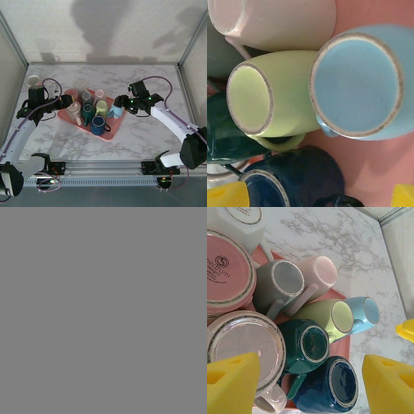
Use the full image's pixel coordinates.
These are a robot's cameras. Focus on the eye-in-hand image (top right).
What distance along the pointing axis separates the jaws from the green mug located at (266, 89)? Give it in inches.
3 in
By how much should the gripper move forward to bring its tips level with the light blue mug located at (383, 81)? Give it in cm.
4 cm
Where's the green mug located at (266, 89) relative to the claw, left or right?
left
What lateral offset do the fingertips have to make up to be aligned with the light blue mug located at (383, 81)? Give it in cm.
3 cm right
